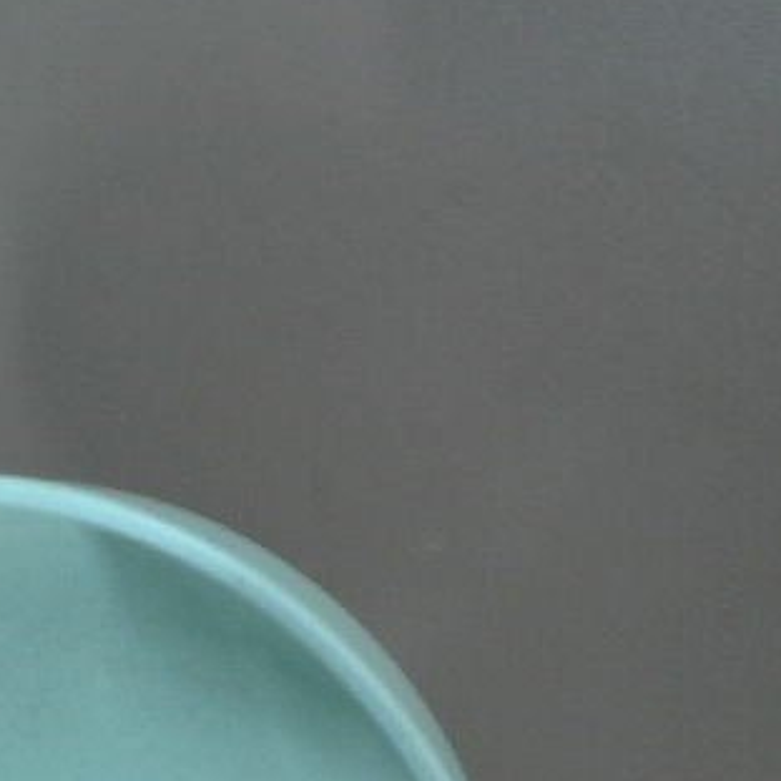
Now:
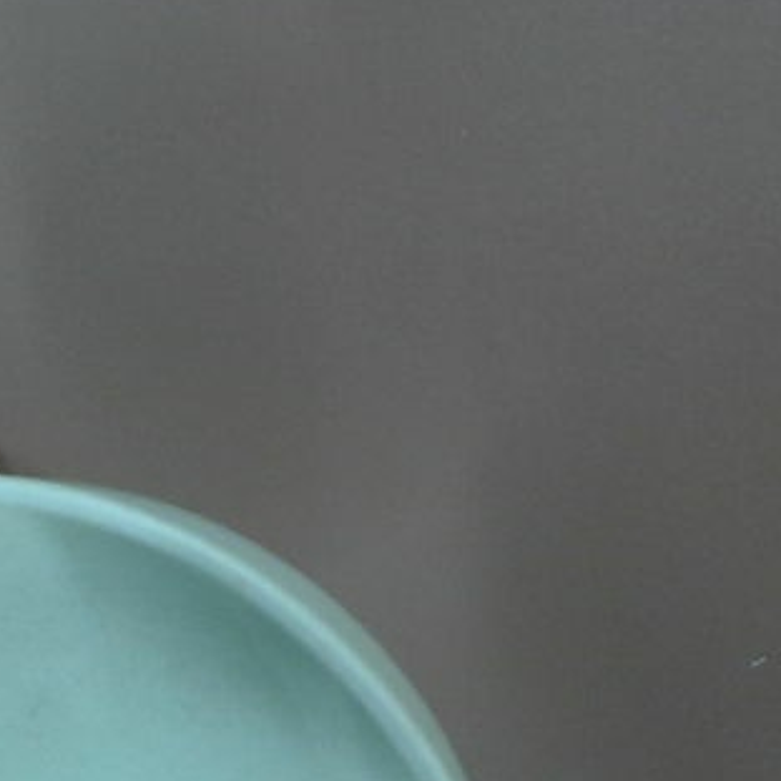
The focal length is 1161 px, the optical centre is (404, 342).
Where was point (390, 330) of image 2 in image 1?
out of view
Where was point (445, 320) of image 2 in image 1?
out of view
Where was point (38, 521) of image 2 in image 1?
moved
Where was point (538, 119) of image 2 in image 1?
[66, 78]
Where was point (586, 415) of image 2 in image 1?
[82, 368]
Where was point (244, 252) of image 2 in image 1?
out of view
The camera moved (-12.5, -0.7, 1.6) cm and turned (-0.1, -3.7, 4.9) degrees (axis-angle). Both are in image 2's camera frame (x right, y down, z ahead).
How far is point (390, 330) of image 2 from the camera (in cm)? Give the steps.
In image 1: out of view, so can't triangulate
Depth by eye ≈ 35.4 cm
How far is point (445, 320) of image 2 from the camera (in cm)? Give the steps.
In image 1: out of view, so can't triangulate
Depth by eye ≈ 34.8 cm
